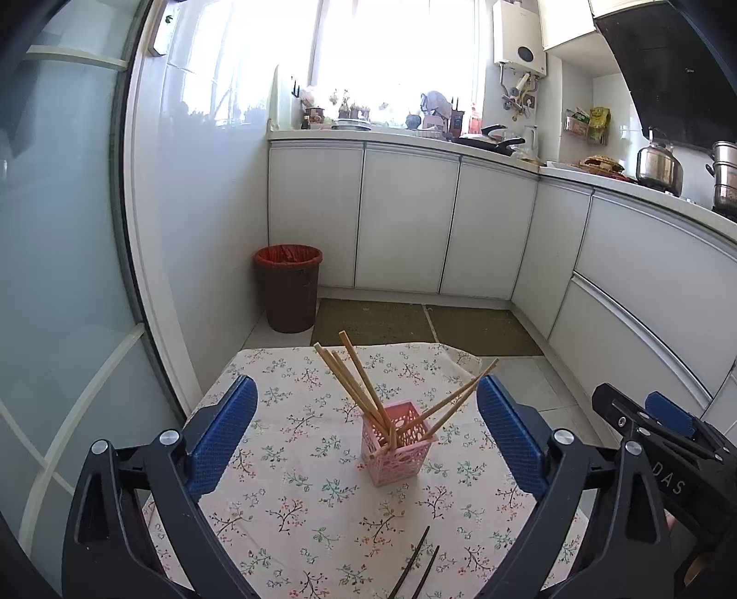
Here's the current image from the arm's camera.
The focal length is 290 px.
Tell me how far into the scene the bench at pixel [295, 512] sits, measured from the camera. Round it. 0.29m
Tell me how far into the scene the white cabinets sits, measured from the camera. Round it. 1.18m
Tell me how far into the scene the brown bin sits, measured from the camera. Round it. 1.01m
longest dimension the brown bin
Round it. 0.37m
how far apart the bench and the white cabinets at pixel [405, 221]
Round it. 1.11m
